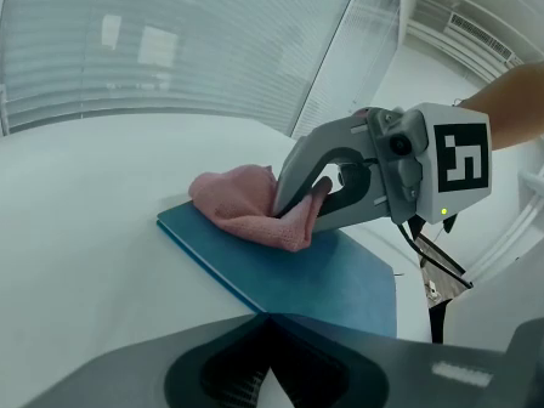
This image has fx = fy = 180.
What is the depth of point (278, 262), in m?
0.147
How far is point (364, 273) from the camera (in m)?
0.179
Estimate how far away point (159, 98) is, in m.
0.339
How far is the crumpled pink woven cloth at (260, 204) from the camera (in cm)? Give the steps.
True size ≈ 11.0 cm
Endpoints: (189, 185), (315, 219)
Apparent size = √((315 - 189)² + (219 - 185)²) = 131 px
Distance = focal length × true size / apparent size = 180 × 11.0 / 131 = 15.1 cm
